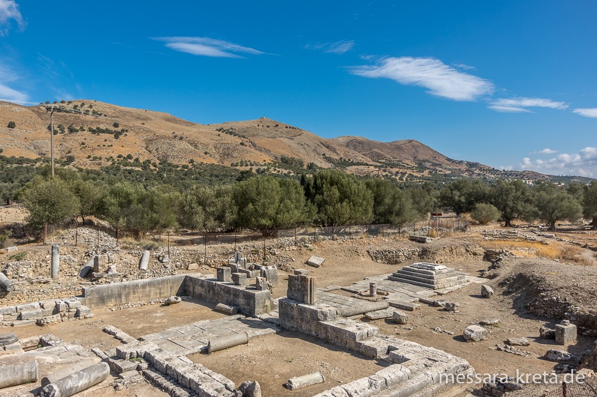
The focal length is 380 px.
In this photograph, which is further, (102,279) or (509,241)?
(509,241)

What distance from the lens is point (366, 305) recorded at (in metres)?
14.5

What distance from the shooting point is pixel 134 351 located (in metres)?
10.1

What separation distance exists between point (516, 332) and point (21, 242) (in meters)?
27.1

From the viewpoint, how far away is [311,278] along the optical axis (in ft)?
40.8

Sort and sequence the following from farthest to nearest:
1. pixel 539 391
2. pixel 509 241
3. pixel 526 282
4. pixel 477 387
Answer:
1. pixel 509 241
2. pixel 526 282
3. pixel 477 387
4. pixel 539 391

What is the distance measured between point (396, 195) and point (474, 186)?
2023 centimetres

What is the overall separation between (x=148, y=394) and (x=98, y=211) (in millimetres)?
23430

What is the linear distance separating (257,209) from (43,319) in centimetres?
1554

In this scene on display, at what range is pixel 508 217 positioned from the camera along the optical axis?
1751 inches

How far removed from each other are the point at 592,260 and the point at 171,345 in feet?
82.3

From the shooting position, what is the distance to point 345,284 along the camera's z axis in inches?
784

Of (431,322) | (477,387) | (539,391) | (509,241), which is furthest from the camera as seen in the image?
(509,241)

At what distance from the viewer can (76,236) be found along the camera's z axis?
75.3 ft

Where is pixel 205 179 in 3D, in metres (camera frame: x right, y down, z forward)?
(-13.86, -2.83, 56.12)

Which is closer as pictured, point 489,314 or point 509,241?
point 489,314

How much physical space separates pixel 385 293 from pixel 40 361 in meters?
13.4

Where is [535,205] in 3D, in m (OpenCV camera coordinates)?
(27.72, 0.77, 44.31)

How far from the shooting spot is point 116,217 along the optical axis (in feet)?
90.9

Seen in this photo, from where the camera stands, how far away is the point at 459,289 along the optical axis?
18625mm

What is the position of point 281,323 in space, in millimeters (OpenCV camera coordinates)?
(-581, 4263, 12930)

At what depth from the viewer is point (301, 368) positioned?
31.8 ft
